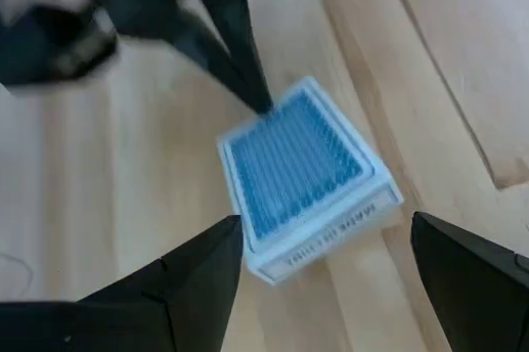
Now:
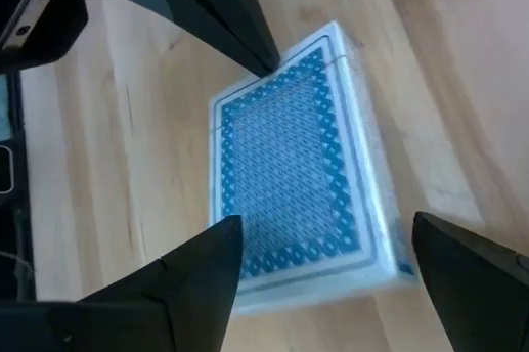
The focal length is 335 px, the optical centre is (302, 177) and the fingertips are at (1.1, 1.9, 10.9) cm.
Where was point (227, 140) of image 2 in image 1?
[239, 165]
